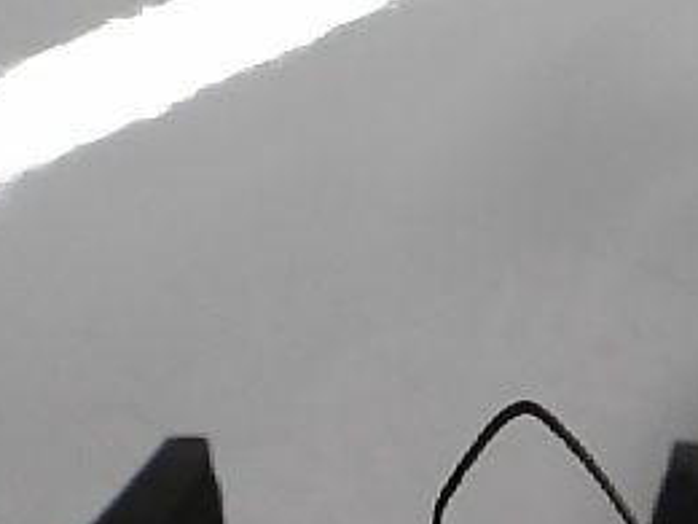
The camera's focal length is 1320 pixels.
Roughly how far is the point at column 463, row 511 from the point at column 387, row 49 in the actual scene (centimetres)? Roughly is fine.

roughly 12 cm

Say the depth of the point at column 224, row 471. Give it in centimetres. Roughly is fine.

roughly 30 cm

Let me know the depth of the point at column 387, row 49. Give it in centimetres. Roughly is fine.

roughly 35 cm

Need depth of the point at column 463, row 511 from the camera. Give it in centimetres. Roughly is fine.

roughly 30 cm

